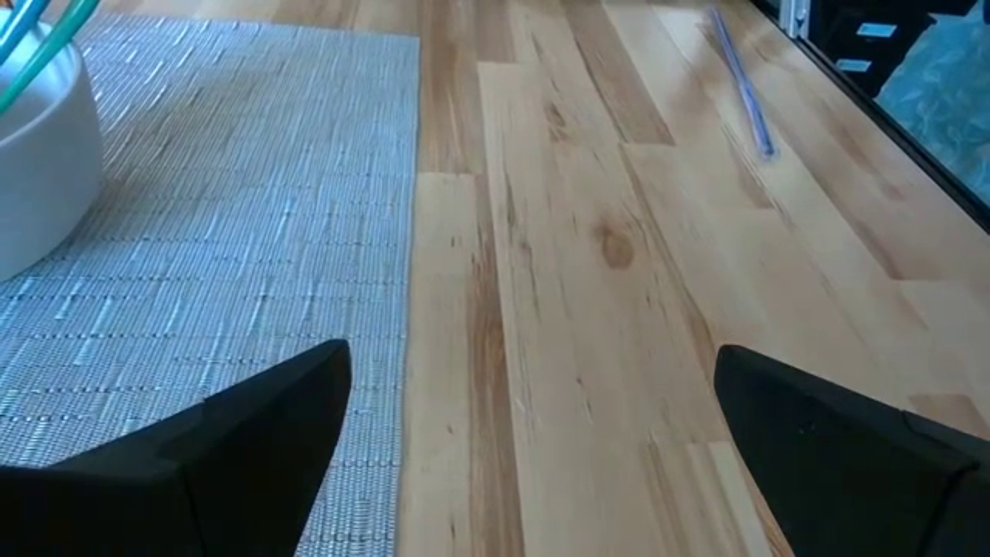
1. how much sideways and how much vertical for the gripper to target the bowl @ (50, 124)
Roughly is fine. Answer in a sentence.
The horizontal and vertical correction to target the bowl is 17cm left and 5cm up.
2. How far forward until the jaws are level with the bowl? Roughly is fine. Answer in a sentence.
The axial distance from the jaws to the bowl is 9cm.
